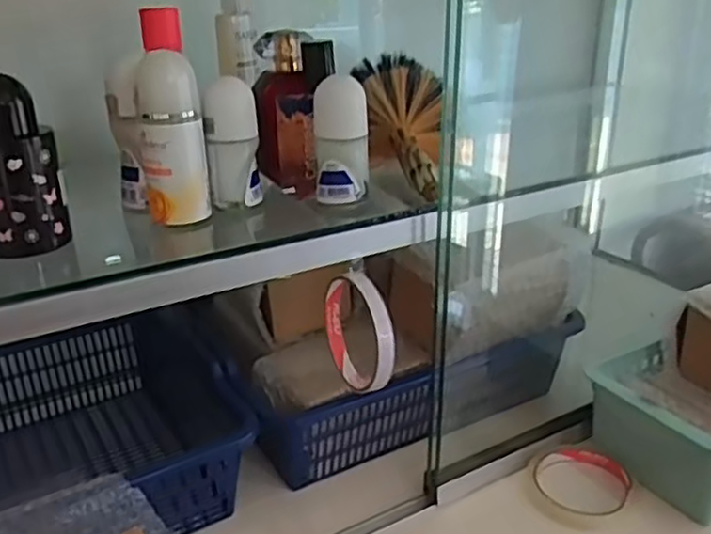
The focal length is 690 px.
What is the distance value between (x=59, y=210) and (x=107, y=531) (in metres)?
0.21

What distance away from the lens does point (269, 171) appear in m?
0.52

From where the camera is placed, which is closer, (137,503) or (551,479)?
(137,503)

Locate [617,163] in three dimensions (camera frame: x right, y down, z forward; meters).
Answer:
(0.740, -0.294, 1.963)

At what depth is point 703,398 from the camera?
1.975 ft

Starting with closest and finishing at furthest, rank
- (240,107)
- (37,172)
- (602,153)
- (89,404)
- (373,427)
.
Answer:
(37,172), (240,107), (373,427), (89,404), (602,153)

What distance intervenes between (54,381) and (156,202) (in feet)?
1.20

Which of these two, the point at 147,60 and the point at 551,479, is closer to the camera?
the point at 147,60

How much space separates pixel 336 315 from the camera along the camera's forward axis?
51.4 cm

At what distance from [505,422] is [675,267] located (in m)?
0.57

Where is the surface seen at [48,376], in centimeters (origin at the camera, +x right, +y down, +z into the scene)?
(-31.8, 11.4, 72.0)

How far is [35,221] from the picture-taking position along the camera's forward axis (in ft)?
1.33

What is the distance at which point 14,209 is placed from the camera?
0.40 metres

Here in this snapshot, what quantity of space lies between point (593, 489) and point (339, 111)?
15.02 inches

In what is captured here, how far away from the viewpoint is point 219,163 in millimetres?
469

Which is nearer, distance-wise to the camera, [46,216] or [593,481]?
[46,216]

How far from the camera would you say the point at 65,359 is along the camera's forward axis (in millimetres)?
723

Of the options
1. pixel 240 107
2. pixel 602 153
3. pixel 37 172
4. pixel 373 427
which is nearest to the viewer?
pixel 37 172

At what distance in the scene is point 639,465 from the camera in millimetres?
580

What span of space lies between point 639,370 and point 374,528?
0.29 meters

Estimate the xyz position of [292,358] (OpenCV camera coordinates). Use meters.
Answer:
(-0.055, 0.081, 0.615)

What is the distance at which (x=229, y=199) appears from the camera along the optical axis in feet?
1.57

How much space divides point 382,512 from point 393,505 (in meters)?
0.01
